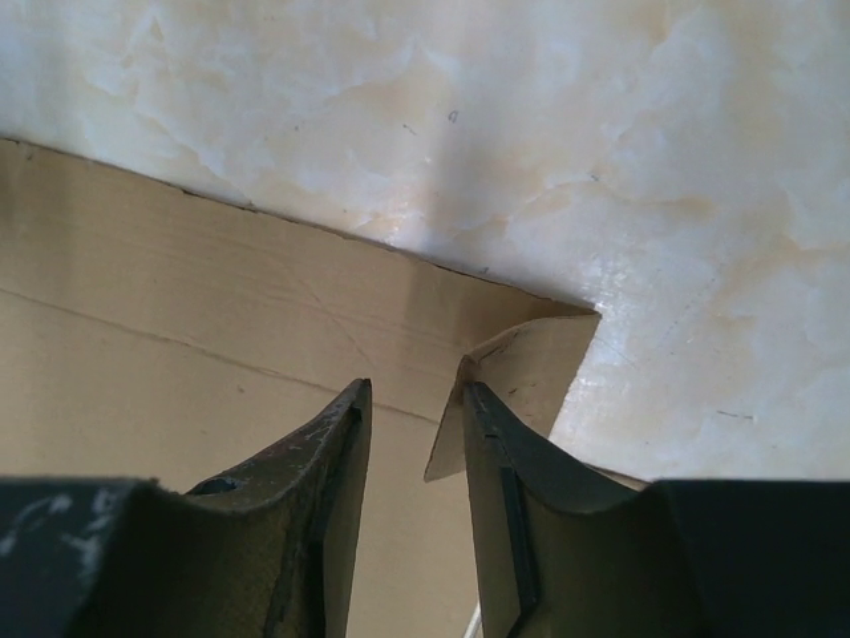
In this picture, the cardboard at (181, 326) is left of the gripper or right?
Looks like left.
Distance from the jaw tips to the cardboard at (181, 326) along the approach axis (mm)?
About 46 mm along the axis.
